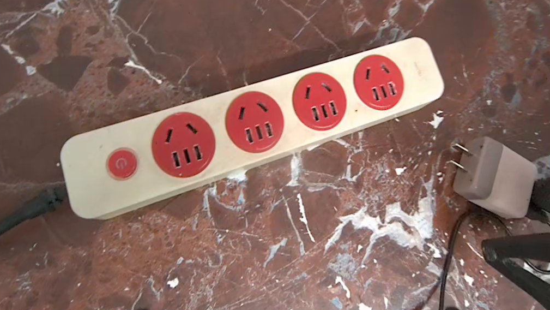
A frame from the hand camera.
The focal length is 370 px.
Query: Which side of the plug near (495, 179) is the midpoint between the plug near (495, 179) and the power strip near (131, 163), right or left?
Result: left
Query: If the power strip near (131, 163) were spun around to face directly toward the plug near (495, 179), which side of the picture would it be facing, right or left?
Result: right
